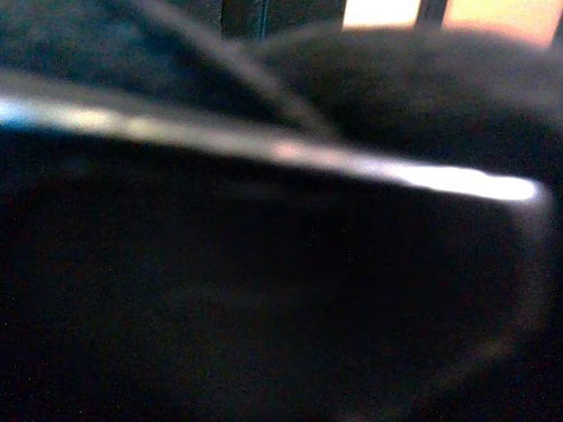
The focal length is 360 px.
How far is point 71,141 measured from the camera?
5.7 centimetres

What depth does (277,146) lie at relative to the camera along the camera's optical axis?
5.8 centimetres

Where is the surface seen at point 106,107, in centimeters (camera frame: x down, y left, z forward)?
(-1.6, 2.9, 5.8)

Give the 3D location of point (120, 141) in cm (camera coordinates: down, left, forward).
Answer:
(-1.0, 2.6, 5.7)

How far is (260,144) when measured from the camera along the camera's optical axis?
58 millimetres

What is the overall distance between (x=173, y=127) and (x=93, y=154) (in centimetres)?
1.4

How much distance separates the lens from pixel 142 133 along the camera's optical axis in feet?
0.185

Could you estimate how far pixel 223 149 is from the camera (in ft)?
0.188

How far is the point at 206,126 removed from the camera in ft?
0.190

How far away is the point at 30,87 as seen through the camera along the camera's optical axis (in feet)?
0.192

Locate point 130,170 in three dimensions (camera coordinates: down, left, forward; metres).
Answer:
(-0.006, 0.025, 0.058)

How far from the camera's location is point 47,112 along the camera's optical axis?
5.6cm

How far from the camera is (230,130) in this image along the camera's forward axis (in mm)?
58

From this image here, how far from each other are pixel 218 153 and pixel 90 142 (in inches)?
0.82
